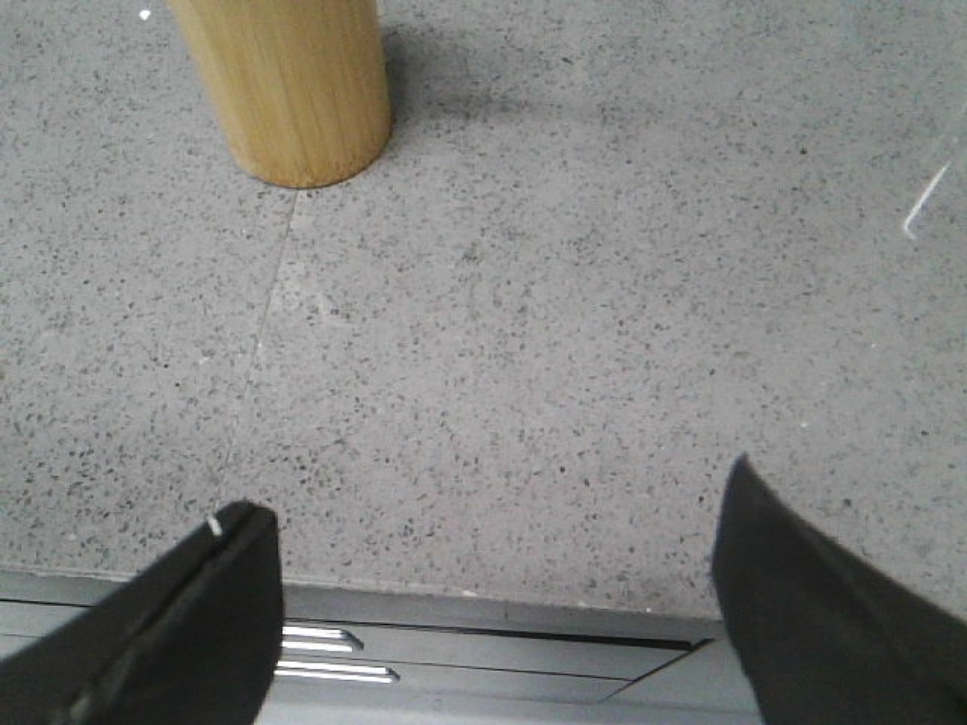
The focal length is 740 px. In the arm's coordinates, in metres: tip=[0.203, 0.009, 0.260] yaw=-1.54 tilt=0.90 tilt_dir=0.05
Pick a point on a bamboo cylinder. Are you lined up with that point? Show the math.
Bamboo cylinder: at (290, 68)
Where the gripper would land if lowered straight down: (512, 677)
Offset right in the picture ≈ -0.078 m
Offset up in the picture ≈ 0.208 m
Picture right, in the arm's axes = (cos(yaw), sin(yaw)) = (cos(-1.54), sin(-1.54)) = (0.031, -1.000)
Picture up, in the arm's axes = (-sin(yaw), cos(yaw)) = (1.000, 0.031)
Move = offset right * picture right + offset up * picture up = -0.078 * (0.031, -1.000) + 0.208 * (1.000, 0.031) = (0.206, 0.084) m
Target = tip + move = (0.203, 0.009) + (0.206, 0.084) = (0.409, 0.093) m
Length of the move = sqrt(0.206^2 + 0.084^2) = 0.222 m
Lined up (within 0.02 m)? 0.222 >= 0.02, so no
